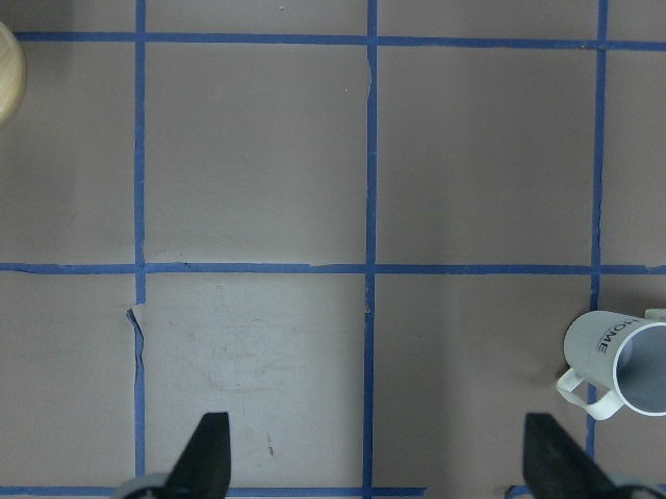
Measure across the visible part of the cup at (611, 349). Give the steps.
Actual size ≈ 10.1 cm
Opposite edges: (611, 312), (611, 415)
Apparent size = 415 - 312 = 103 px
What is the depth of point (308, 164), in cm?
50.5
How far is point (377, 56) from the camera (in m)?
0.504
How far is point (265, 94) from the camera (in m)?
0.502
